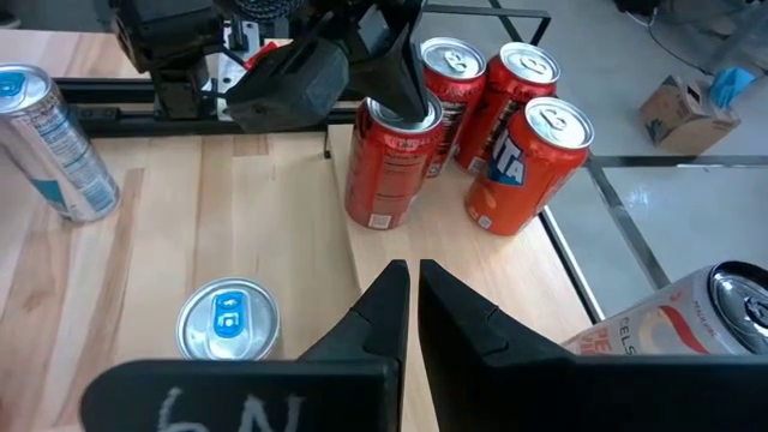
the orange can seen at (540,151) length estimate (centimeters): 12
